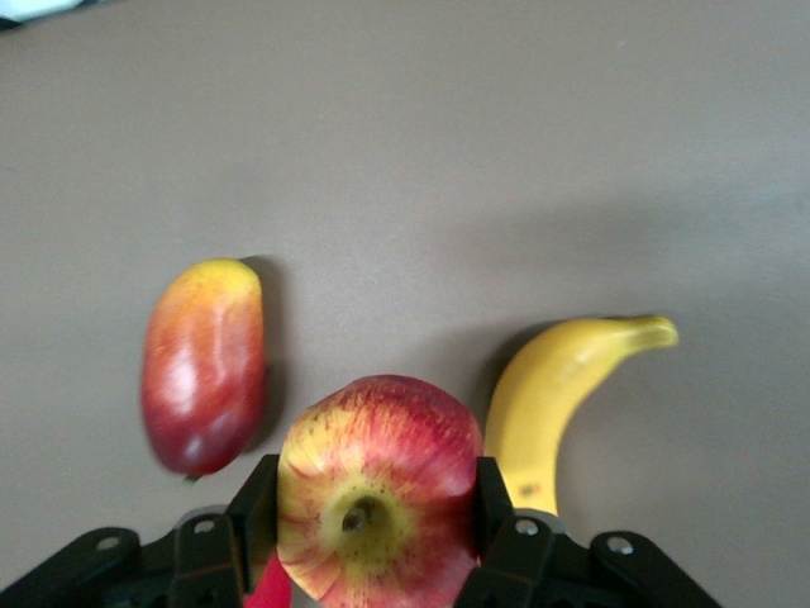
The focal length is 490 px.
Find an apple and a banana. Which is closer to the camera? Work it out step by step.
Apple: pixel (377, 459), depth ≈ 13.3 cm
Banana: pixel (563, 361), depth ≈ 24.4 cm
Compare the depths: 13.3 < 24.4
Answer: apple
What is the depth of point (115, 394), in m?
0.313
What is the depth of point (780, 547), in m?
0.269
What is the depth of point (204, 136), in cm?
29.3
